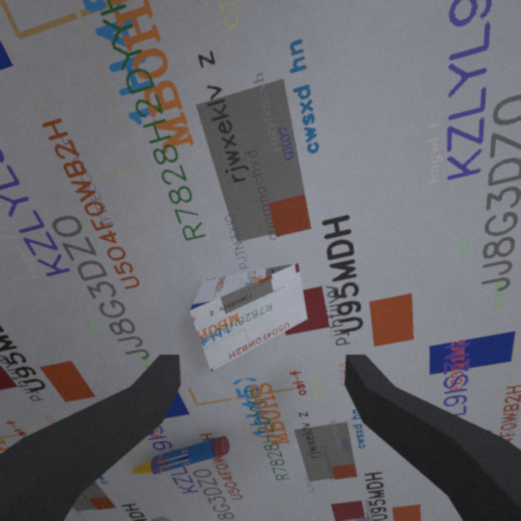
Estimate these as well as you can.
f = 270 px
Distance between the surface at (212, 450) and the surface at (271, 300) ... 0.143m
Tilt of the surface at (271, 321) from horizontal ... 30°
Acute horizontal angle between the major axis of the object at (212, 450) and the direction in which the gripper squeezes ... 24°
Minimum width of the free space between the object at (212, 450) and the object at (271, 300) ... 0.099m
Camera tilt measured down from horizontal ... 67°
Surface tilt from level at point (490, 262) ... 0°
